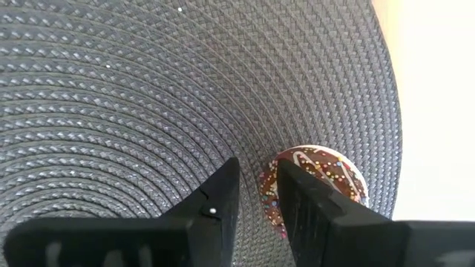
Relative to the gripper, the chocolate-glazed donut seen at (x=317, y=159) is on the right.
